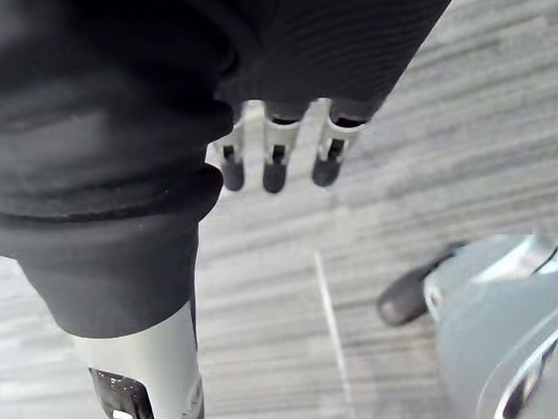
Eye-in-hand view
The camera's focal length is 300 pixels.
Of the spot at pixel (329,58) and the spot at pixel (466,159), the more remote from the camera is the spot at pixel (466,159).
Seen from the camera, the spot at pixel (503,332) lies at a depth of 0.204 m.
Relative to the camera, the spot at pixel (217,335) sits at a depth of 0.634 m.
